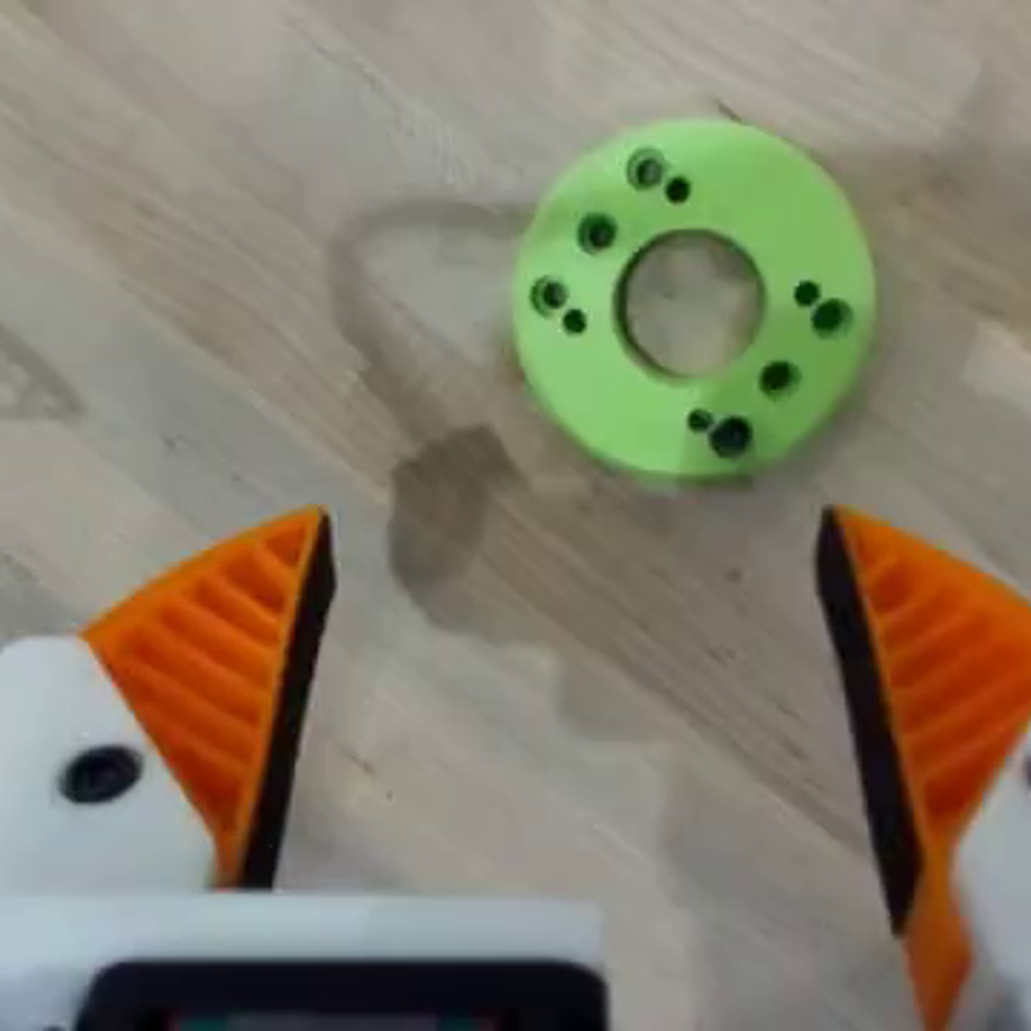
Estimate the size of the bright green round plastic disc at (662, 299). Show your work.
Real span ≈ 8.7 cm
Opposite edges: (514, 299), (872, 299)
Apparent span = 872 − 514 = 358 px
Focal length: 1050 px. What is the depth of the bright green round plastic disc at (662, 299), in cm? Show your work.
Distance from the camera = focal length × real span ÷ apparent span = 1050 × 8.7 ÷ 358 = 25.5 cm
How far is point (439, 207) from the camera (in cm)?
27.9
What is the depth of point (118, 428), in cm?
30.5
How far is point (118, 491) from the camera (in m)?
0.309
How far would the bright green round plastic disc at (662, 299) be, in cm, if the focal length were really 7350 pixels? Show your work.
Distance from the camera = focal length × real span ÷ apparent span = 7350 × 8.7 ÷ 358 = 178.6 cm
